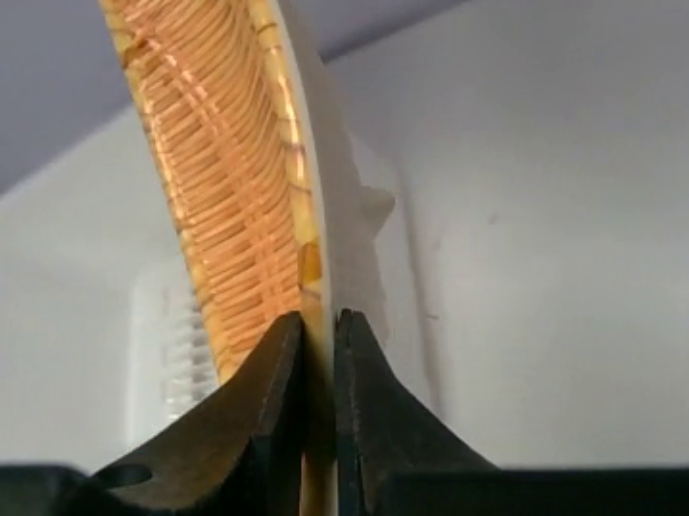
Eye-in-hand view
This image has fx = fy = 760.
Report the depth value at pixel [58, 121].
79.7 centimetres

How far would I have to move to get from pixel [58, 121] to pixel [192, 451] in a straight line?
78.8 centimetres

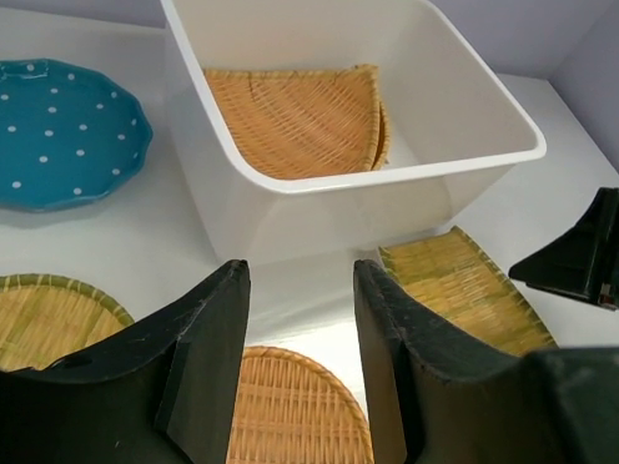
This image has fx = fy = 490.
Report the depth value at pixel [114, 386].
5.5 centimetres

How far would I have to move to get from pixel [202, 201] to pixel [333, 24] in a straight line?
27.4 centimetres

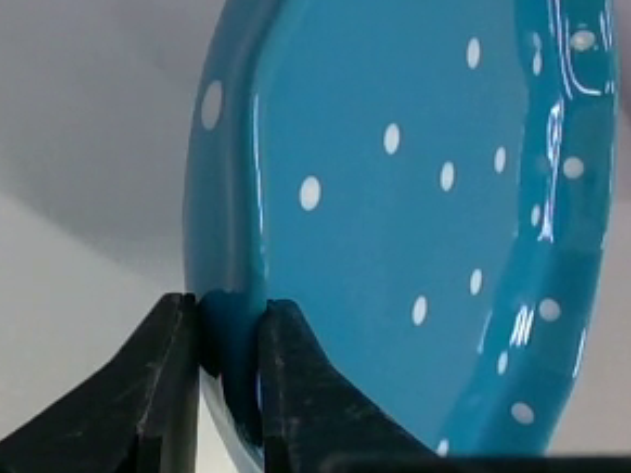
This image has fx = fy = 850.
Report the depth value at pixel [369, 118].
17.7 centimetres

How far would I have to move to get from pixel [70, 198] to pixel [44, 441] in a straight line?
17.1 centimetres

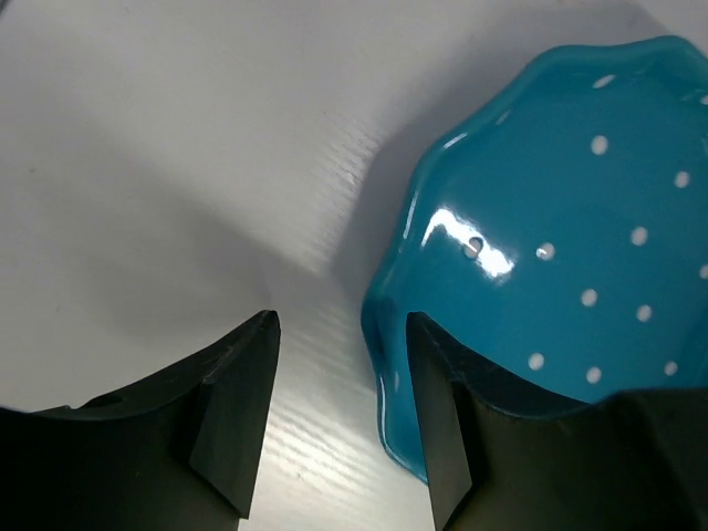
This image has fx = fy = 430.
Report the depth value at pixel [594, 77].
15.6 centimetres

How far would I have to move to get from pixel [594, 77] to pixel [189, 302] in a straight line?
16.5 centimetres

